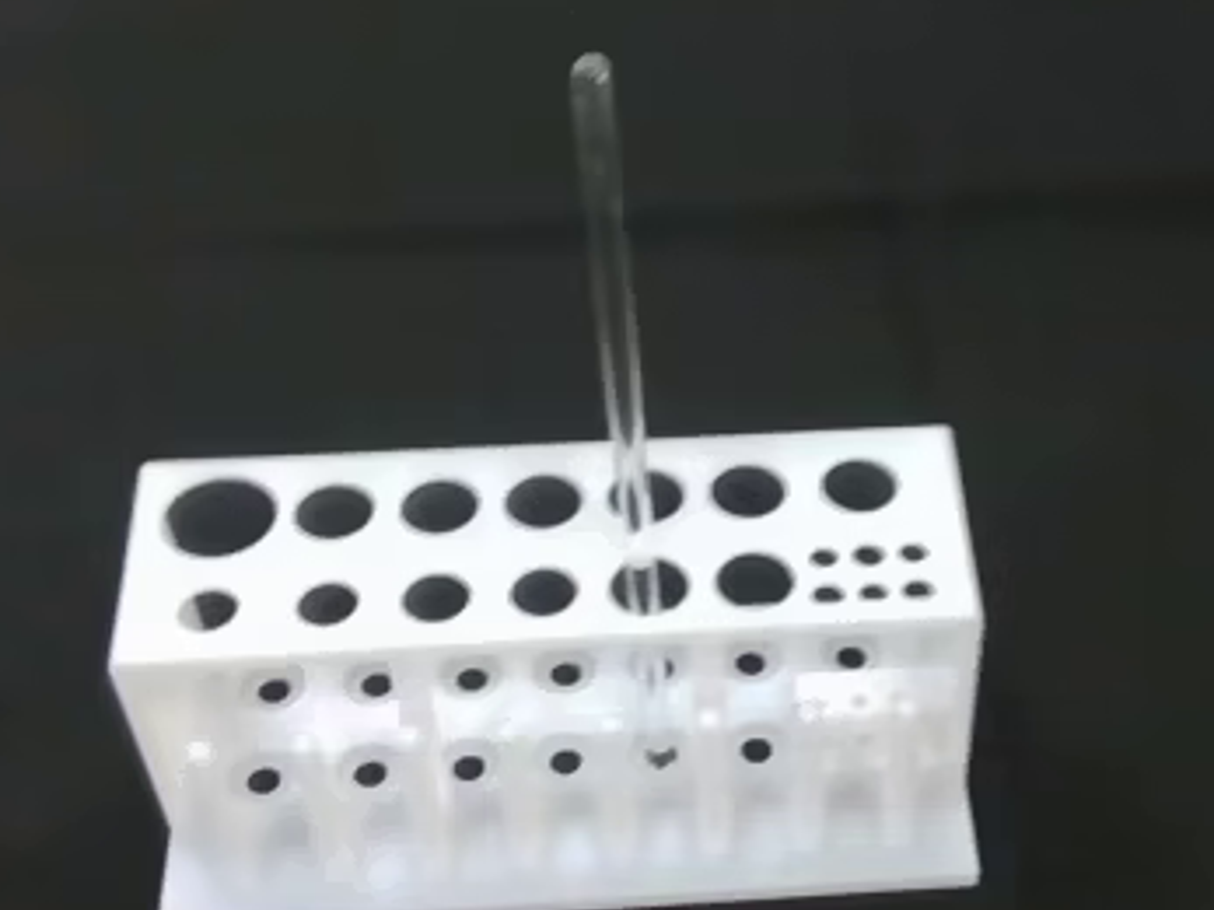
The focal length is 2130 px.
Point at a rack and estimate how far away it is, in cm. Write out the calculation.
Position in the image: (537, 691)
Endpoints: (122, 697), (980, 638)
Size in pixels = √((980 − 122)² + (697 − 638)²) = 860 px
Actual size ≈ 22.8 cm
Depth = focal length × actual size ÷ size in pixels = 2130 × 22.8 ÷ 860 = 56.5 cm
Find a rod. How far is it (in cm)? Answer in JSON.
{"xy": [610, 337], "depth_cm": 52.2}
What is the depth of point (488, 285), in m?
0.78
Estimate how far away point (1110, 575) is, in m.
0.70
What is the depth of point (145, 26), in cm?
86.7
